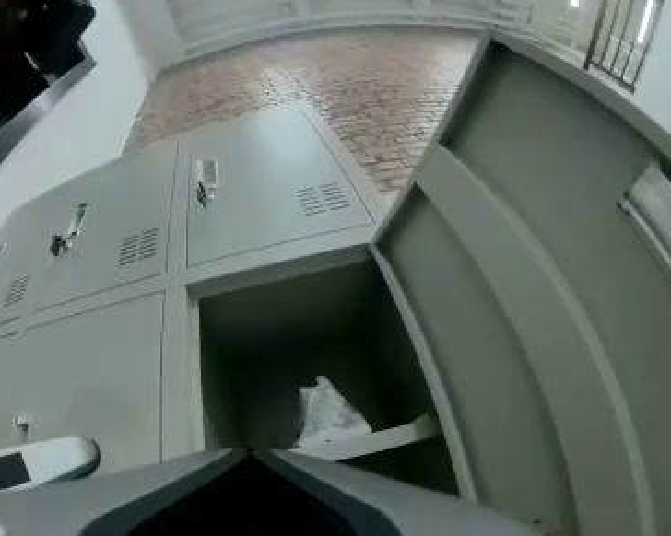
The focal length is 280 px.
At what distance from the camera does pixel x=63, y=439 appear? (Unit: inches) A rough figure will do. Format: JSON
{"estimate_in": 4}
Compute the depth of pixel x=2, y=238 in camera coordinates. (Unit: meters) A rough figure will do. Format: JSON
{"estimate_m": 0.39}
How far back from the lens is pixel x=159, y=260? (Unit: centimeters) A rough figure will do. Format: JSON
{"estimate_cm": 33}
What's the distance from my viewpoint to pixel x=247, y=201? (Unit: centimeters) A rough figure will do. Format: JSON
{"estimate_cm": 40}
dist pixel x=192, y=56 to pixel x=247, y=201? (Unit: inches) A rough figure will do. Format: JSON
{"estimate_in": 155}
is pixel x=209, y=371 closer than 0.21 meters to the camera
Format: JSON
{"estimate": false}
